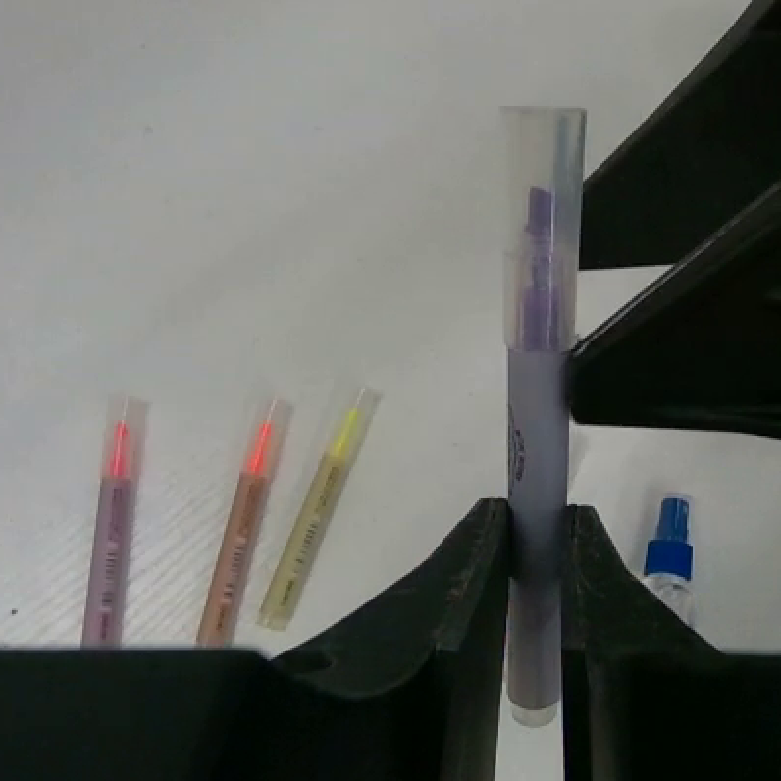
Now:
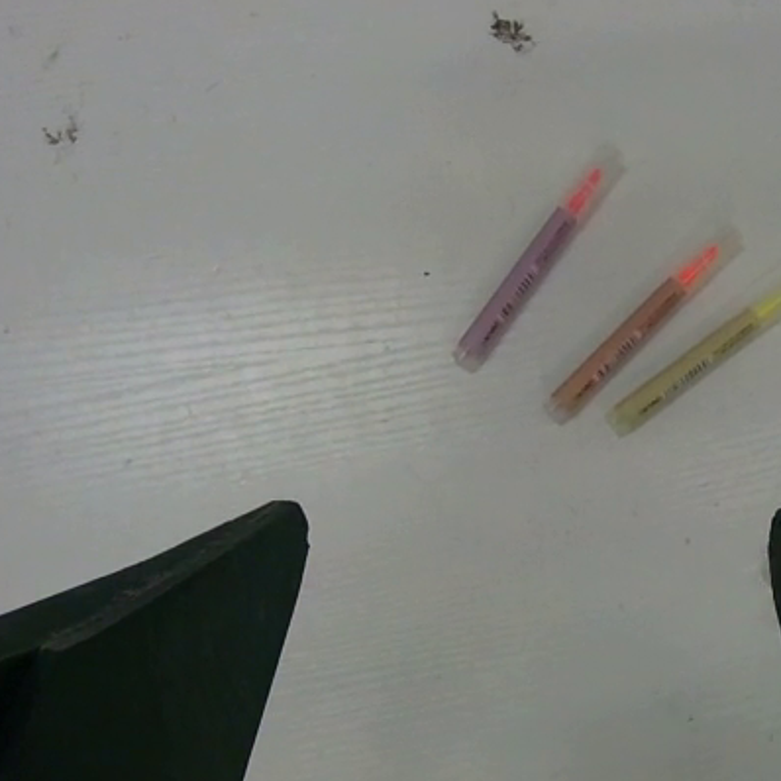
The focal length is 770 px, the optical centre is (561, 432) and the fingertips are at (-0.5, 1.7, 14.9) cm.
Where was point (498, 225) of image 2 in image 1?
[56, 527]
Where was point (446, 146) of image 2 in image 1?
out of view
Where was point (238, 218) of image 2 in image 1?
out of view
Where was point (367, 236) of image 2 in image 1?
out of view
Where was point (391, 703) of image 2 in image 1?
out of view
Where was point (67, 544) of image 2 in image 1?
out of view
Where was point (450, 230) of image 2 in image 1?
[11, 560]
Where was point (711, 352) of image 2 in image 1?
[313, 511]
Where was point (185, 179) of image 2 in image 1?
out of view
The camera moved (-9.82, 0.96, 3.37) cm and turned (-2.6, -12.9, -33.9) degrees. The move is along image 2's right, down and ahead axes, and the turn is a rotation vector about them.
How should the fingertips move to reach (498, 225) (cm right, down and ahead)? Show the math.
In image 1: (56, 527)
Lens distortion: small
Without the rotation = (56, 527) rotated by (2.6, 12.9, 33.9) degrees = (304, 266)
Shift in x = 304 − 498 = -194 px
Pixels from centre = 304 − 561 = -257 px
Depth = (focal length × move right − pixels from centre × move ahead) ÷ shift = (770 × (-9.82) − (-257) × 3.37) ÷ (-194) = (-7561.4 − (-866.09)) ÷ (-194) = -6695.31 ÷ (-194) = 34.5 cm
Right of the camera = (x − centre x) × depth ÷ focal length = (498 − 561) × 34.5 ÷ 770 = -2.8 cm
Down from the camera = (y − centre y) × depth ÷ focal length = (225 − 432) × 34.5 ÷ 770 = -9.3 cm
Offset = (right, down, depth) − fingertips = (-2.8, -9.3, 34.5) − (-0.5, 1.7, 14.9) = (-2.3, -11.0, 19.6) cm
Between the fingers? no
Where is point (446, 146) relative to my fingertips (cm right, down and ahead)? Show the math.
In image 1: out of view, so can't triangulate
Estimated depth ≈ 34.0 cm
Right of the camera = (x − centre x) × depth ÷ focal length = (446 − 561) × 34.0 ÷ 770 = -5.1 cm
Down from the camera = (y − centre y) × depth ÷ focal length = (146 − 432) × 34.0 ÷ 770 = -12.6 cm
Offset = (right, down, depth) − fingertips = (-5.1, -12.6, 34.0) − (-0.5, 1.7, 14.9) = (-4.6, -14.3, 19.1) cm
Between the fingers? no
